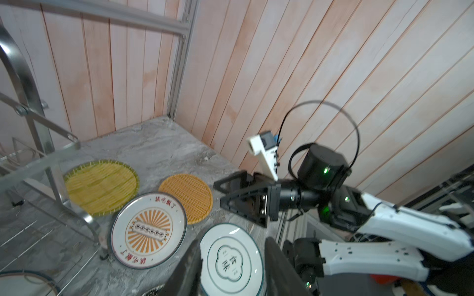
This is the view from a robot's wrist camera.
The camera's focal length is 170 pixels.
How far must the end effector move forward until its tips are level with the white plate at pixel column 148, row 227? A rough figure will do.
About 25 cm
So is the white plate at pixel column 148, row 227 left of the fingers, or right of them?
Left
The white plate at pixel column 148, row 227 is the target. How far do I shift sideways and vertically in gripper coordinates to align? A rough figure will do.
22 cm left, 28 cm down
